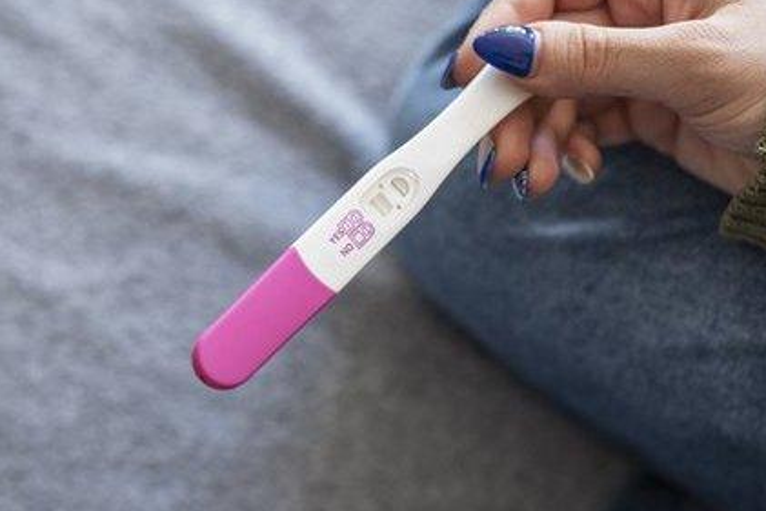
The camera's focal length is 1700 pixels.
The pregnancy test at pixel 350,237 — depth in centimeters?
44.7 cm
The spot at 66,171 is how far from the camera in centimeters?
59.4 cm
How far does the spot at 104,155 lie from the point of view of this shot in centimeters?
59.6 cm
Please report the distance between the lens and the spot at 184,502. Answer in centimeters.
57.4 cm
